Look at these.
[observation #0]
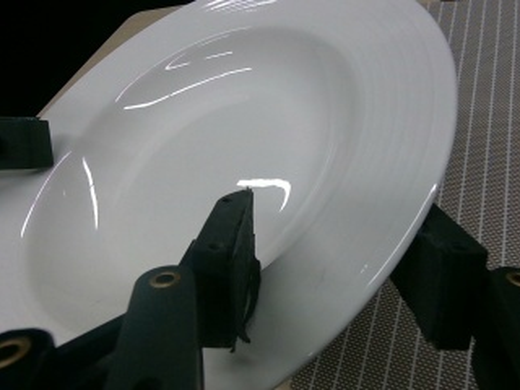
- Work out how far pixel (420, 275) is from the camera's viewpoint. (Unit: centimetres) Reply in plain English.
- Roughly 7.6 cm from the viewpoint.
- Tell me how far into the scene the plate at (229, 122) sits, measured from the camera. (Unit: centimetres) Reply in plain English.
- Depth: 17.3 cm.
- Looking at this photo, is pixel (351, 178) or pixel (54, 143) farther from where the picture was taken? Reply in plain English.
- That would be pixel (54, 143).
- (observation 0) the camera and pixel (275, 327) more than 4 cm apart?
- yes
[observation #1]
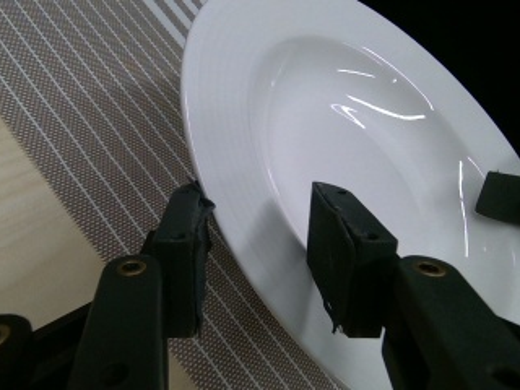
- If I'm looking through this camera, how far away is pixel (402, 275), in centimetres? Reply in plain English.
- It's about 7.1 cm away.
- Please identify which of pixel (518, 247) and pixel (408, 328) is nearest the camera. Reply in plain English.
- Pretty sure it's pixel (408, 328).
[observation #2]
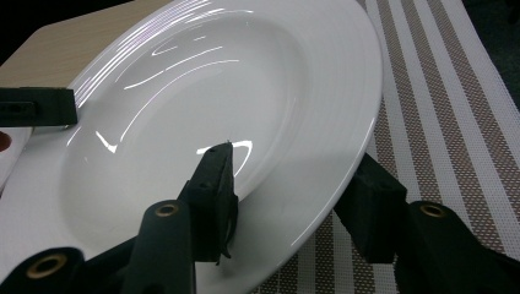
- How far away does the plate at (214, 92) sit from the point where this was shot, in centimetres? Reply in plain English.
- It's about 16.9 cm away.
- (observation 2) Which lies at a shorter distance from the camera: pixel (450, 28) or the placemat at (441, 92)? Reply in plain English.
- That's the placemat at (441, 92).
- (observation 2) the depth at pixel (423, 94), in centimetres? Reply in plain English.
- I'd say 21.5 cm.
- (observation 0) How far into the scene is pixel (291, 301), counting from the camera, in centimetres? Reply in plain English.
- Estimated at 8.1 cm.
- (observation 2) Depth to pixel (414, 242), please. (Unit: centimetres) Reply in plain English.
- Around 6.2 cm.
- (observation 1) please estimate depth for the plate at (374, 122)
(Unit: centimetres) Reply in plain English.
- It's roughly 21.2 cm from the lens.
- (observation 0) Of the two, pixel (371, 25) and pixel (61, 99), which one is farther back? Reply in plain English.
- It would be pixel (61, 99).
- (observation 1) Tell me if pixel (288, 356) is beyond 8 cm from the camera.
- yes
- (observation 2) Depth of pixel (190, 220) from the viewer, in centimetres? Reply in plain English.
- 7.0 cm, roughly.
